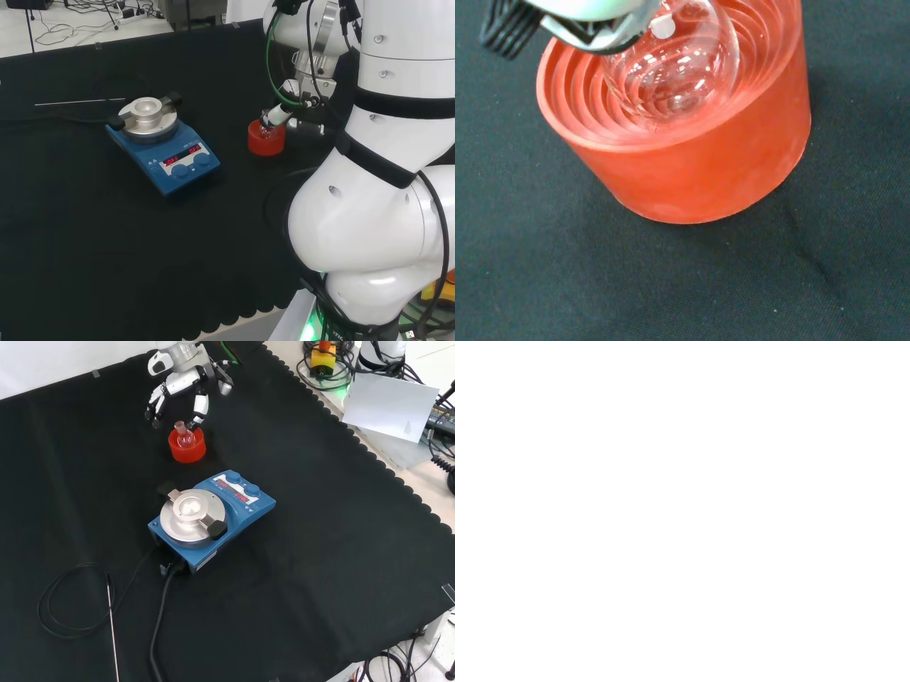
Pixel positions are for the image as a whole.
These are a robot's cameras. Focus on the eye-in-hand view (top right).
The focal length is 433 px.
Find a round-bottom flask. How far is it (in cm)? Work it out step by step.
Pixel: (676, 64)
Opposite edges: (629, 111), (729, 19)
Span in pixels = √((729 - 629)² + (111 - 19)²) = 136 px
Actual span ≈ 4.7 cm
Depth = focal length · actual span / span in pixels = 433 · 4.7 / 136 = 15.0 cm
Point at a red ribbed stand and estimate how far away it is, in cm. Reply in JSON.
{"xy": [690, 149], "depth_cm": 12.7}
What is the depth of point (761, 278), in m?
0.15
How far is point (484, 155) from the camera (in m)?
0.22
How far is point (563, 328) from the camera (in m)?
0.16
